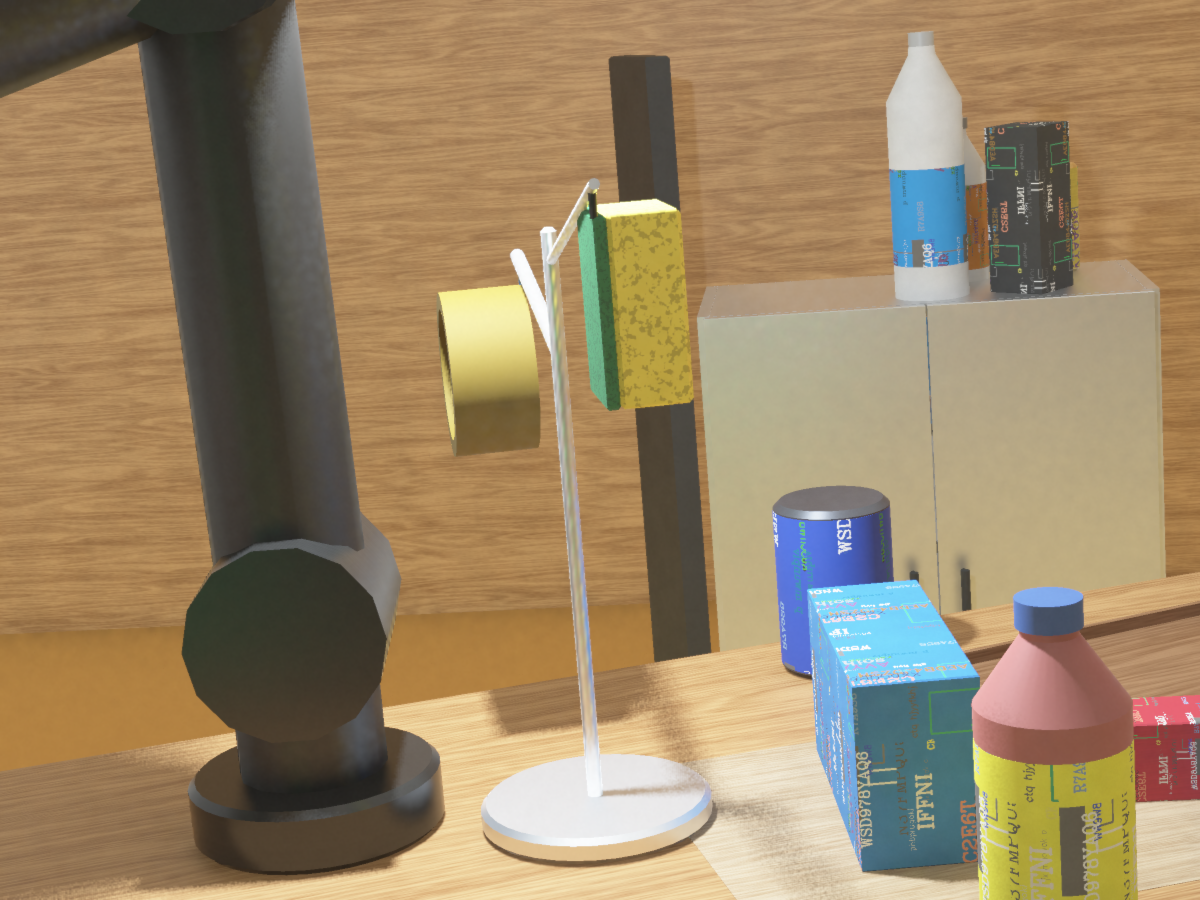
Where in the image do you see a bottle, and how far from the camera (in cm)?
[1054, 763], 89.3 cm

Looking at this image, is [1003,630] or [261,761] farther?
[1003,630]

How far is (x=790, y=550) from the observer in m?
1.302

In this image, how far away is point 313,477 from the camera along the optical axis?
42.08 inches

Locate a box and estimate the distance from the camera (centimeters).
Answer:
[894,724], 101.2 centimeters

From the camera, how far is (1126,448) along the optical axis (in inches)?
96.56

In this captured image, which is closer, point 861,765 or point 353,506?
point 861,765

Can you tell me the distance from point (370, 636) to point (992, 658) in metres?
0.445

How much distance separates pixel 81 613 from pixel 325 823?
3.090 meters

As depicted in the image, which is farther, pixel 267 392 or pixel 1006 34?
pixel 1006 34

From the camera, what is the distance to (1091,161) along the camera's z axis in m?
3.667

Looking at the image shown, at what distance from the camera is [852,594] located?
1155 mm

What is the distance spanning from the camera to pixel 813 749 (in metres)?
1.197

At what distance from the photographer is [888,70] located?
3.666 meters

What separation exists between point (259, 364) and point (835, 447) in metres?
1.506

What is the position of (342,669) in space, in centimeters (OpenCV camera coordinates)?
(-13.1, 11.2, 106.6)

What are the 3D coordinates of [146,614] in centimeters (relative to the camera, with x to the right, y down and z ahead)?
(-87.4, 31.7, 402.3)

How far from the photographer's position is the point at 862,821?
1.022m

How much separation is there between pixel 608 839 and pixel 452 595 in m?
2.911
